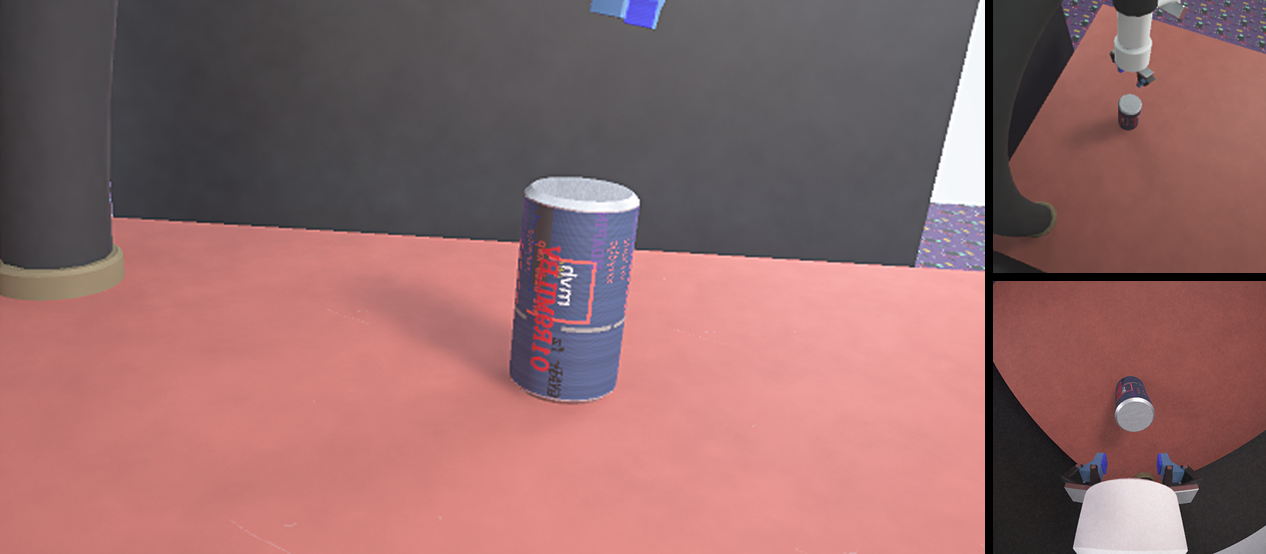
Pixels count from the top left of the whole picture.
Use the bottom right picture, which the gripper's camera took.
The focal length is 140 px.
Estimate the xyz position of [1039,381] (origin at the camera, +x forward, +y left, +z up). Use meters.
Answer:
(0.295, 0.225, 0.088)

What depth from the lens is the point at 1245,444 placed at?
1.730 ft

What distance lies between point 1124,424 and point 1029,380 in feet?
0.90

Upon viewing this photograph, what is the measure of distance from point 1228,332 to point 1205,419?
0.27 metres

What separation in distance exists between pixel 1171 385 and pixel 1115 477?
1.300 ft

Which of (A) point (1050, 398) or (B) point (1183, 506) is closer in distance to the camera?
(A) point (1050, 398)

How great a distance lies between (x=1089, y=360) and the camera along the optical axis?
0.28 metres

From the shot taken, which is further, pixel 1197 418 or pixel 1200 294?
pixel 1197 418

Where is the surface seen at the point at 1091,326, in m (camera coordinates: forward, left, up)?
(0.242, 0.081, 0.186)

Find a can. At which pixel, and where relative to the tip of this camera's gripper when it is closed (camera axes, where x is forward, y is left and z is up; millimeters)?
[1133, 405], offset (70, -3, 62)

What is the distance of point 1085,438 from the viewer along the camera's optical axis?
1.316 feet

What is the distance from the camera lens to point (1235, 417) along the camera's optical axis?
1.322 feet

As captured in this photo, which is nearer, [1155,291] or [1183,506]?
[1155,291]

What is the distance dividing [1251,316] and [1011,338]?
0.63m

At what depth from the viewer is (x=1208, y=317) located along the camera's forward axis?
232 millimetres

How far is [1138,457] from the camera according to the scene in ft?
1.52

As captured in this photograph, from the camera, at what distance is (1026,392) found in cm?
30.6

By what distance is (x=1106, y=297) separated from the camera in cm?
20.9
